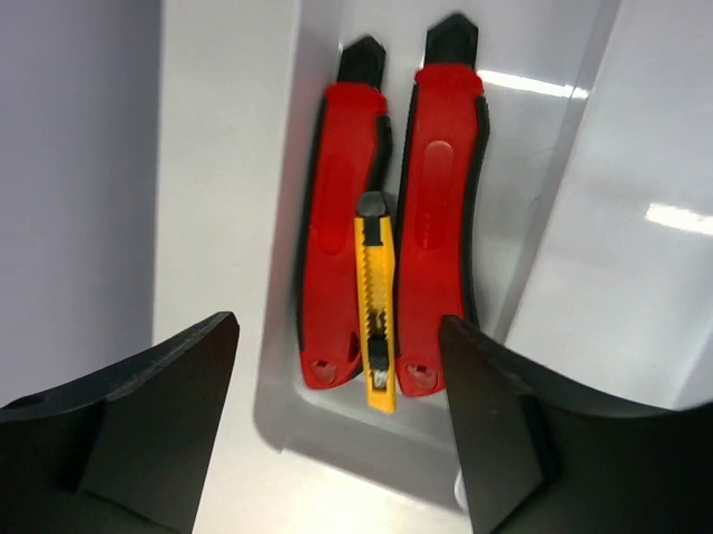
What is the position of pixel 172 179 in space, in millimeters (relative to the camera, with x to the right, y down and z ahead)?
(-98, -51, 235)

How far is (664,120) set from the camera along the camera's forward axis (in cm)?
15.6

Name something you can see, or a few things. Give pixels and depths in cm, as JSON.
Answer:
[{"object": "small yellow knife", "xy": [377, 312], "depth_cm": 19.2}]

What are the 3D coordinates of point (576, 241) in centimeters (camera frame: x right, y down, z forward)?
(9.1, -1.3, 17.6)

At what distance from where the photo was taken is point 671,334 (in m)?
0.174

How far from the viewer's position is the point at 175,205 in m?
0.239

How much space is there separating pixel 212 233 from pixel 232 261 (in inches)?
0.75

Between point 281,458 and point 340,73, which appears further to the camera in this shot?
point 281,458

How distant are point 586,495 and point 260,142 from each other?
0.196 m

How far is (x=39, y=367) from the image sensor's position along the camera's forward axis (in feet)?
0.771

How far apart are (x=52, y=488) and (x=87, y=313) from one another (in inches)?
8.87

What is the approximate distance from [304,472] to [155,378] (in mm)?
199

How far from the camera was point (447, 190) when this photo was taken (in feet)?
0.563

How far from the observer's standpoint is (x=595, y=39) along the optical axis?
0.155 m

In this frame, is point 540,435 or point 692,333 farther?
point 692,333

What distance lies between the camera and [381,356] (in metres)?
0.192

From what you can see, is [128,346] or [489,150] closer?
[489,150]

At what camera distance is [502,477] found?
8.8 cm
